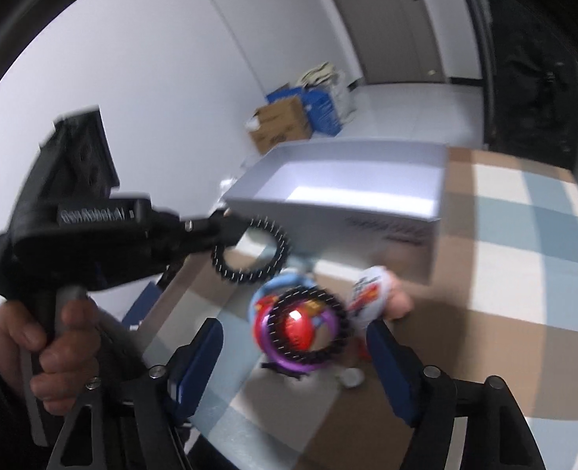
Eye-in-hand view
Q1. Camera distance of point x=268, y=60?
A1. 119.4 cm

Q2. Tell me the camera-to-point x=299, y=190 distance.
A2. 28.8 cm

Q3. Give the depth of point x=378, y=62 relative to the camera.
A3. 181.0 cm

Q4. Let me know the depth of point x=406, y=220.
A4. 11.8 cm

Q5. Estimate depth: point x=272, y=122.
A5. 105.0 cm

